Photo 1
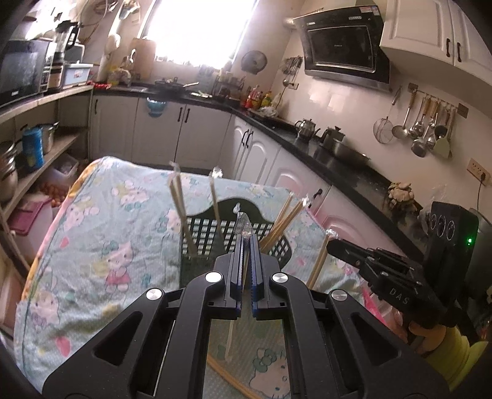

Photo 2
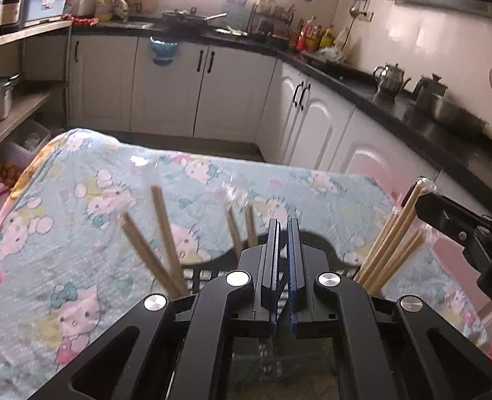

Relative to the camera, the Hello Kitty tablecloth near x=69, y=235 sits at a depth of 312 mm.
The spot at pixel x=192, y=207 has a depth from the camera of 422 mm.
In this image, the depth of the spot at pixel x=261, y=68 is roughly 1397 mm.
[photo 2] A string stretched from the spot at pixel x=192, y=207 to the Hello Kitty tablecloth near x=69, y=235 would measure 203 mm.
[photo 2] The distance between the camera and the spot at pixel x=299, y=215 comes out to 466 mm.
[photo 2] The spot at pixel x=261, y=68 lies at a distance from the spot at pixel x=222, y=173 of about 1140 mm.
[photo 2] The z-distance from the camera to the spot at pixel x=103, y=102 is 1335 mm.
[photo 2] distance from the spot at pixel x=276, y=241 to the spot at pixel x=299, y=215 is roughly 369 mm
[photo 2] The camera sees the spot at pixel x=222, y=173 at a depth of 517 mm.
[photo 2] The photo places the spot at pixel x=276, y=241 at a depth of 106 mm.
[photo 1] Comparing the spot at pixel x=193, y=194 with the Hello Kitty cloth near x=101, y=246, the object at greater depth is the spot at pixel x=193, y=194.
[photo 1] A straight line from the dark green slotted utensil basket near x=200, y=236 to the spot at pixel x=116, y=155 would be 1559 mm long.
